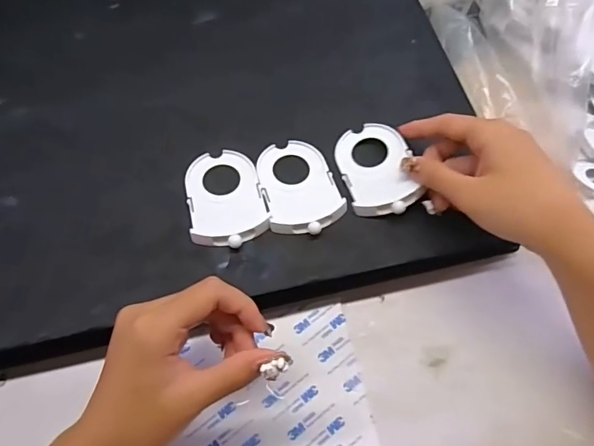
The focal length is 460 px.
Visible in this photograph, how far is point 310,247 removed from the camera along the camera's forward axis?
13.40 inches

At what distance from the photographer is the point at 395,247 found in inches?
13.46

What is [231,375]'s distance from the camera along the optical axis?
247 millimetres

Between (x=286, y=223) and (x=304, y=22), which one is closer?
(x=286, y=223)

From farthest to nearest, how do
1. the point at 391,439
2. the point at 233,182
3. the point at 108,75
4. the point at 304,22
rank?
the point at 304,22, the point at 108,75, the point at 233,182, the point at 391,439

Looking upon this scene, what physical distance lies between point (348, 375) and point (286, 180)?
6.02 inches

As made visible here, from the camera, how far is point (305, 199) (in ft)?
1.15

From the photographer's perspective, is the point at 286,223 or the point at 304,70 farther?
the point at 304,70

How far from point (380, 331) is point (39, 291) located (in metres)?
0.25

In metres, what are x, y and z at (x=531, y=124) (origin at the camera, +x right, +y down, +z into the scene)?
(0.214, -0.090, 0.423)

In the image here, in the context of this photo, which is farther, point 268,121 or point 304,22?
point 304,22

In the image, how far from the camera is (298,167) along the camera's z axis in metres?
0.37

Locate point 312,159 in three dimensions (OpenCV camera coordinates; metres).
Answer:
(0.012, -0.051, 0.370)

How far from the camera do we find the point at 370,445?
0.32m

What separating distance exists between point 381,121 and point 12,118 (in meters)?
0.30

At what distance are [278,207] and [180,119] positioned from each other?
113mm

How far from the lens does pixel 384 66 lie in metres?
0.42

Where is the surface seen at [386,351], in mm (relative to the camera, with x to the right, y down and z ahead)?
(67, 96, 348)

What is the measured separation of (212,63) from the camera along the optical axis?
0.41 meters

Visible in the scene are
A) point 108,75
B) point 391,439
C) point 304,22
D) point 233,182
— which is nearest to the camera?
point 391,439

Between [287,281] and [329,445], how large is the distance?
4.54 inches

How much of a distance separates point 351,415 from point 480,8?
40.3cm

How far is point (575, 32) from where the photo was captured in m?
0.40
